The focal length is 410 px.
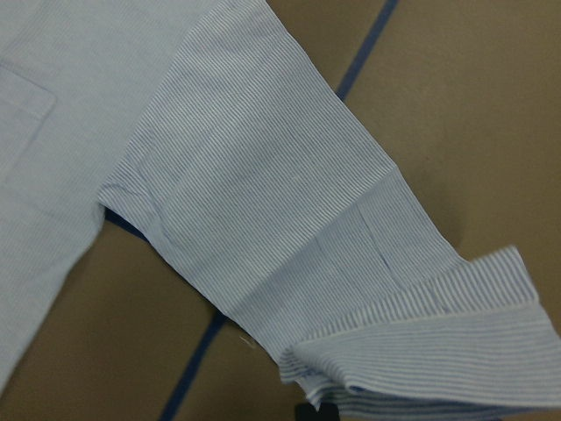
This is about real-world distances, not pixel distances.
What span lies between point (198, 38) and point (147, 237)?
6.75 inches

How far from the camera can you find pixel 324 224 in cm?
32.5

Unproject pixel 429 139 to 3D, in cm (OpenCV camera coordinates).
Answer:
(12.4, -5.9, 34.1)

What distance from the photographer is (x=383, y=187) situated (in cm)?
33.2

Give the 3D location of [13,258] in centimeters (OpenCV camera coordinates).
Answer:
(-20.5, 3.8, 31.0)

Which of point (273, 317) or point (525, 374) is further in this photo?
point (273, 317)

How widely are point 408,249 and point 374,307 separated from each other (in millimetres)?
136

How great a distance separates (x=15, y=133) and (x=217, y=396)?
0.260 meters

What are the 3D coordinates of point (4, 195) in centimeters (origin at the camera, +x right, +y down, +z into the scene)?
(-21.6, -1.1, 31.5)

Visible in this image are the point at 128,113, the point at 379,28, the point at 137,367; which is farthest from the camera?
the point at 379,28

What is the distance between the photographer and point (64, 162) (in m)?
0.319

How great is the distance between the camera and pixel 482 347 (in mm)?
191

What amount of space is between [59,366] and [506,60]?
44.4 centimetres

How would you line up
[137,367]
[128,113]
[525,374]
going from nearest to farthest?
[525,374] → [137,367] → [128,113]

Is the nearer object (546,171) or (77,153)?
(77,153)

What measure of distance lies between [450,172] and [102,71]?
0.981ft

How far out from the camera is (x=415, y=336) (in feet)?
0.637

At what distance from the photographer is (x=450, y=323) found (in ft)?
0.652

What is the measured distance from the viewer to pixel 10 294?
306mm

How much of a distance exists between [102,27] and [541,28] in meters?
0.384

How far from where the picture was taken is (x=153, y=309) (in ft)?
1.024

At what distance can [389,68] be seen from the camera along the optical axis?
348 millimetres

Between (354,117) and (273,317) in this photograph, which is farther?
(354,117)
